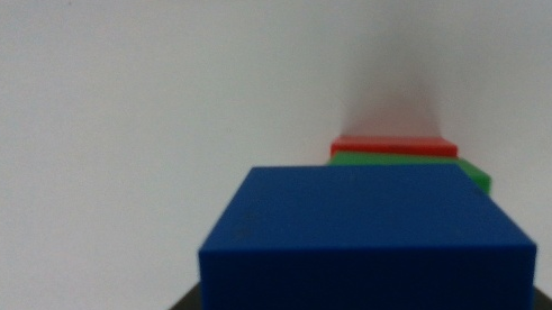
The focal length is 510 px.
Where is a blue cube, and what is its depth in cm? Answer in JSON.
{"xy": [365, 267], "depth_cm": 8.5}
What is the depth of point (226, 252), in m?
0.083
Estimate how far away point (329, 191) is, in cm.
11.8
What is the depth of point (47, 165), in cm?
24.3
